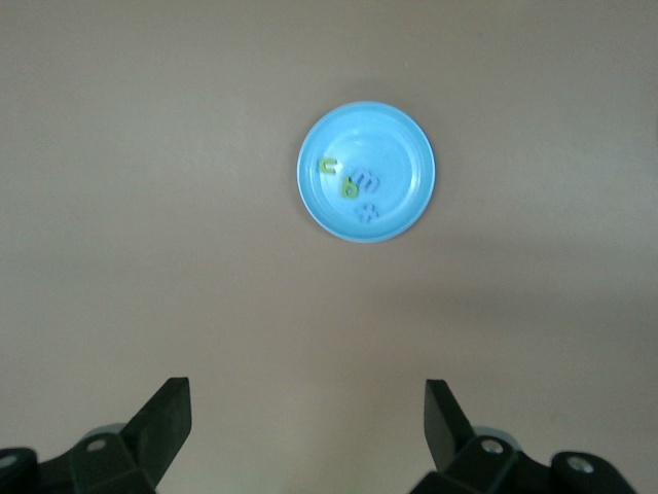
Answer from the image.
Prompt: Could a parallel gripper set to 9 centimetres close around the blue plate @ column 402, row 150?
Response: no

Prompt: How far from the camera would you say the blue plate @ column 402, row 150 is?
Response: 0.586 metres

